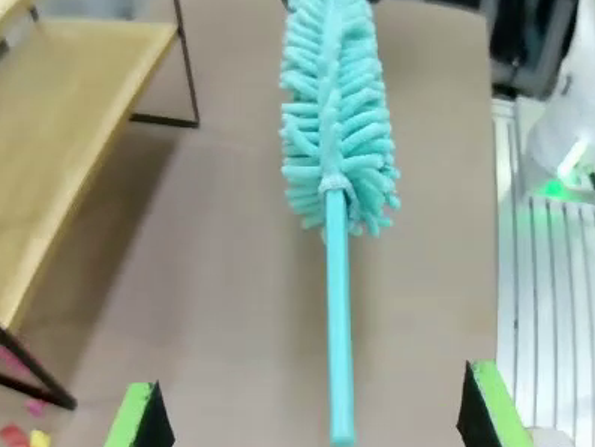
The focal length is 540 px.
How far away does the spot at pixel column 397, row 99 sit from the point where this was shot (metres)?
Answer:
0.753 metres
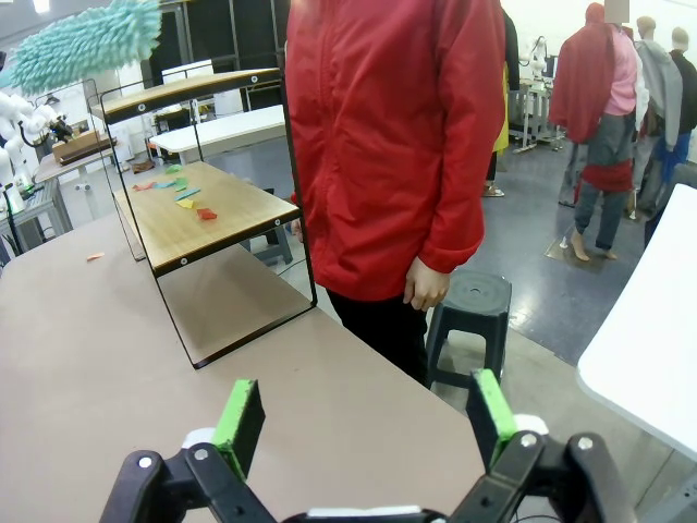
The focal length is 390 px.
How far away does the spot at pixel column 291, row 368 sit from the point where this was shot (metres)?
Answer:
0.490 metres
